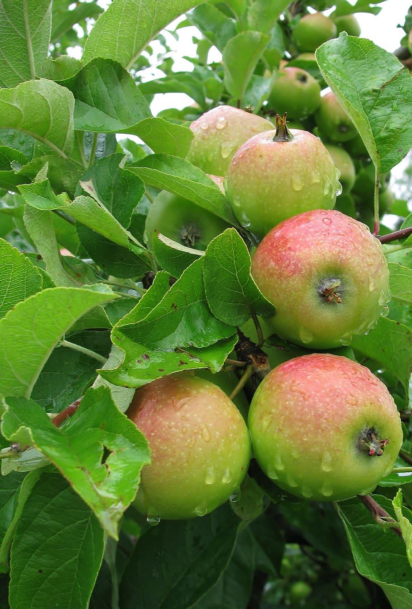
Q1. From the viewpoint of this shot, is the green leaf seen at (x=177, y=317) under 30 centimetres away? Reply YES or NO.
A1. NO

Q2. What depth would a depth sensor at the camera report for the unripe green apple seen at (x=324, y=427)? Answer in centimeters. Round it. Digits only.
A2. 37

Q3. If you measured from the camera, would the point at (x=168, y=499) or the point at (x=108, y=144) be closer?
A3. point at (x=168, y=499)

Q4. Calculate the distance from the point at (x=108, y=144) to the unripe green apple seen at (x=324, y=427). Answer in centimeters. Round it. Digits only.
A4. 21

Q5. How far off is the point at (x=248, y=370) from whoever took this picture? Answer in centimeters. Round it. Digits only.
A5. 41

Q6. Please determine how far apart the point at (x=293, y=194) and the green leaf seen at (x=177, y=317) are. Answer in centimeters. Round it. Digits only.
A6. 9

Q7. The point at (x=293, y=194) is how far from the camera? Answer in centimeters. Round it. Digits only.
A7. 42

